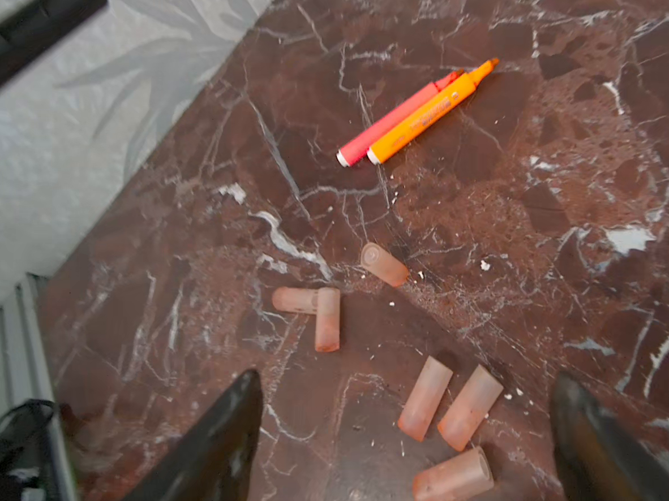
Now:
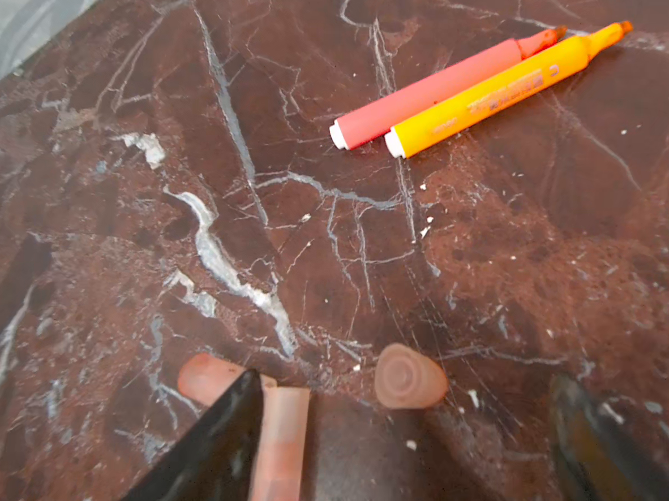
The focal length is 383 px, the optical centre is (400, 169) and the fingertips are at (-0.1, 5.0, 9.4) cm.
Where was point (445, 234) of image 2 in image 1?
[404, 199]
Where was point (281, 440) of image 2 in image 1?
[326, 312]
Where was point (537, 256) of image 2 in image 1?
[451, 198]
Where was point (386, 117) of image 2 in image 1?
[367, 142]
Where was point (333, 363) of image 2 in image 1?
[351, 277]
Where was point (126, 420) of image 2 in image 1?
[247, 333]
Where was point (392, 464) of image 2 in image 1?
[383, 315]
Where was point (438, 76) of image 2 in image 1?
[394, 111]
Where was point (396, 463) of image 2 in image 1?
[385, 314]
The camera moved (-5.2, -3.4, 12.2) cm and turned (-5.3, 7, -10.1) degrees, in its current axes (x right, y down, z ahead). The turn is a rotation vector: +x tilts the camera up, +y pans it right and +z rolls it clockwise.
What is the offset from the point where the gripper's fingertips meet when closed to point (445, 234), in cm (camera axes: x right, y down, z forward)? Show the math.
In image 1: (404, 199)
Lens distortion: small
Without the rotation = (404, 199) rotated by (5.3, -7, 10.1) degrees = (355, 160)
Disparity in x = 355 - 445 = -90 px
Pixels from centre = 355 - 400 = -45 px
Depth = (focal length · move right - pixels from centre · move ahead) / disparity = (383 · (-5.2) - (-45) · 12.2) / (-90) = (-1991.6 - (-549)) / (-90) = -1442.6 / (-90) = 16.0 cm
Right of the camera = (x - centre x) · depth / focal length = (445 - 400) · 16.0 / 383 = 1.9 cm
Down from the camera = (y - centre y) · depth / focal length = (234 - 169) · 16.0 / 383 = 2.7 cm
Offset = (right, down, depth) - fingertips = (1.9, 2.7, 16.0) - (-0.1, 5.0, 9.4) = (2.0, -2.3, 6.6) cm
If I closed now, would that point be between the fingertips? no
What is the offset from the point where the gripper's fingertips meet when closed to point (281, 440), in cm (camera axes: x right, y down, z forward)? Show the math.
In image 1: (326, 312)
Lens distortion: small
Without the rotation = (326, 312) rotated by (5.3, -7, 10.1) degrees = (258, 258)
Disparity in y = 258 - 440 = -182 px
Pixels from centre = 258 - 169 = 89 px
Depth = (focal length · move down - pixels from centre · move ahead) / disparity = (383 · (-3.4) - 89 · 12.2) / (-182) = (-1302.2 - 1085.8) / (-182) = -2388 / (-182) = 13.1 cm
Right of the camera ≈ -4.1 cm
Down from the camera ≈ 8.7 cm
Offset = (right, down, depth) - fingertips = (-4.1, 8.7, 13.1) - (-0.1, 5.0, 9.4) = (-4.0, 3.7, 3.7) cm
If I closed now, would that point be between the fingertips? no
